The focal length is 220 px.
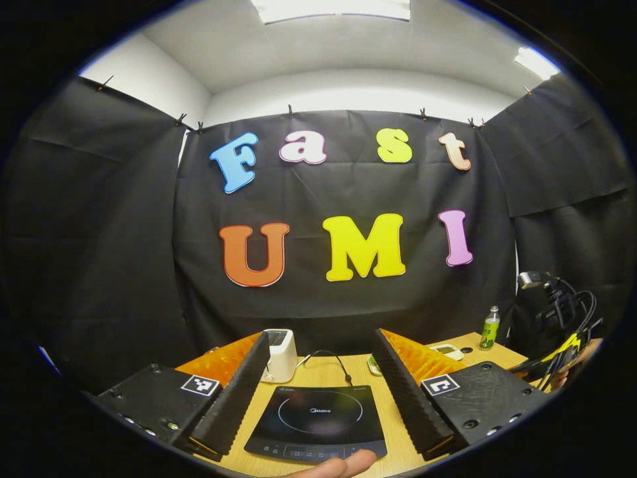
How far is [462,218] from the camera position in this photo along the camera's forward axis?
918 millimetres

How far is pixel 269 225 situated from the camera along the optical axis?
92.7 centimetres

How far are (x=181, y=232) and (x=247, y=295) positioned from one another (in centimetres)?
49.0

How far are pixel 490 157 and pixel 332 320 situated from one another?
1.471m

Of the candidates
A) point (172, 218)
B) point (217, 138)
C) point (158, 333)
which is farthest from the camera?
point (217, 138)

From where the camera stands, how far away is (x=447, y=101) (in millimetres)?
1057

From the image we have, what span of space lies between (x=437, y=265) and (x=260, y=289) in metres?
0.832

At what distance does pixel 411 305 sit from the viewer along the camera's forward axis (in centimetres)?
86.4

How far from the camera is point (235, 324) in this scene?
86.6cm

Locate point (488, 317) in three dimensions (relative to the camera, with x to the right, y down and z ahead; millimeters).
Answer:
(653, 340, 567)

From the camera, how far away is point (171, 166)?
0.841 meters

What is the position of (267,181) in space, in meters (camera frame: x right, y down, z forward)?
(-0.244, -0.308, 0.950)

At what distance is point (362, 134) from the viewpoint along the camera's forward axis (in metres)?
0.980

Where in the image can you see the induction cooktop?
[318, 422]

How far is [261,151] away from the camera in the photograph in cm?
96.7

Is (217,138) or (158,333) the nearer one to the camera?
(158,333)

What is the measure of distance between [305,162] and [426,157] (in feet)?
2.148
